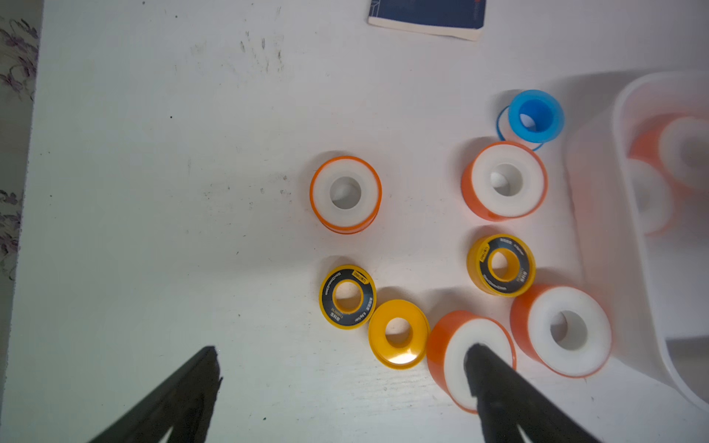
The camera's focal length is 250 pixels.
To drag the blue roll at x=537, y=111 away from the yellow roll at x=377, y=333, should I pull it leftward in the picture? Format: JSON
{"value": "no"}
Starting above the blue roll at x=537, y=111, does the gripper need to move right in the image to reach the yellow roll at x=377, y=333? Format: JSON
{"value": "no"}
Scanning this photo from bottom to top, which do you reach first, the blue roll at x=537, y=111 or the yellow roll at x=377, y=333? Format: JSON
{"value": "the yellow roll"}
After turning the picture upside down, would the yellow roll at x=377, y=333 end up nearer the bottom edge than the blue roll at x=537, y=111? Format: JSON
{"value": "no"}
